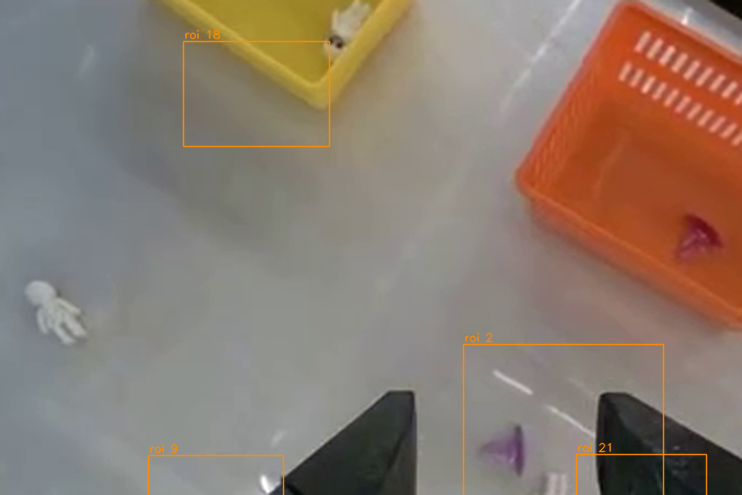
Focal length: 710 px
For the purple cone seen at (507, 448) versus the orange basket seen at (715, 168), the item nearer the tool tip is the purple cone.
